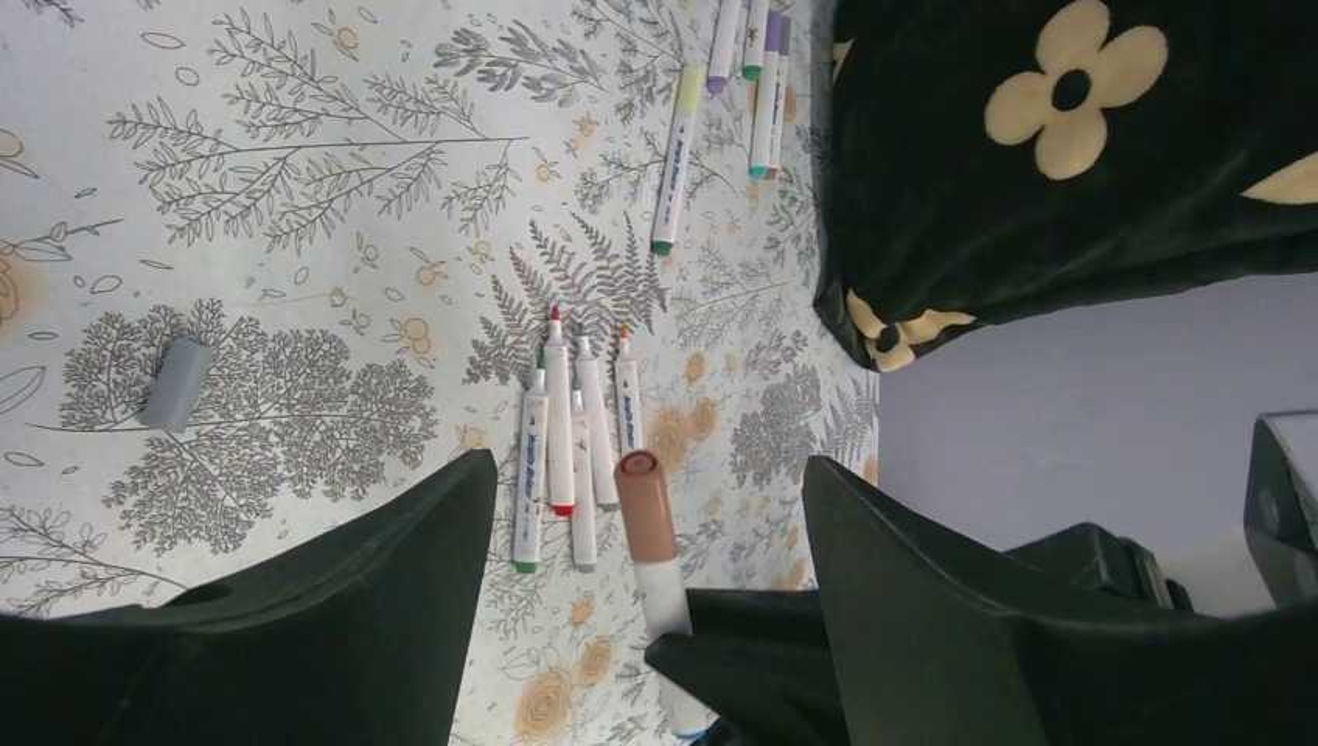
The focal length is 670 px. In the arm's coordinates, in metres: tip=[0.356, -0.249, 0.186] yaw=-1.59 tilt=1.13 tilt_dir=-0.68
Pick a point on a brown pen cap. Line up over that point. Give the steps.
Brown pen cap: pixel (638, 474)
Going straight down, the gripper lands at: (293, 407)
Error right in the image ≈ 0.007 m
Error up in the image ≈ -0.005 m
Image right, in the arm's axes = (cos(yaw), sin(yaw)) = (cos(-1.59), sin(-1.59)) = (-0.019, -1.000)
Image up, in the arm's axes = (-sin(yaw), cos(yaw)) = (1.000, -0.019)
Move = error right × image right + error up × image up = 0.007 × (-0.019, -1.000) + (-0.005) × (1.000, -0.019) = (-0.005, -0.007) m
New position = tip + move = (0.356, -0.249) + (-0.005, -0.007) = (0.351, -0.256) m
Length of the move = √((-0.005)² + (-0.007)²) = 0.009 m
Lined up already (within 0.02 m)? 0.009 < 0.02, so yes
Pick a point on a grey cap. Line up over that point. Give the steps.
Grey cap: pixel (176, 392)
Going straight down, the gripper lands at: (293, 407)
Error right in the image ≈ -0.039 m
Error up in the image ≈ 0.009 m
Image right, in the arm's axes = (cos(yaw), sin(yaw)) = (cos(-1.59), sin(-1.59)) = (-0.019, -1.000)
Image up, in the arm's axes = (-sin(yaw), cos(yaw)) = (1.000, -0.019)
Move = error right × image right + error up × image up = -0.039 × (-0.019, -1.000) + 0.009 × (1.000, -0.019) = (0.010, 0.039) m
New position = tip + move = (0.356, -0.249) + (0.010, 0.039) = (0.366, -0.210) m
Length of the move = √(0.010² + 0.039²) = 0.040 m
Lined up already (within 0.02 m)? 0.040 ≥ 0.02, so no
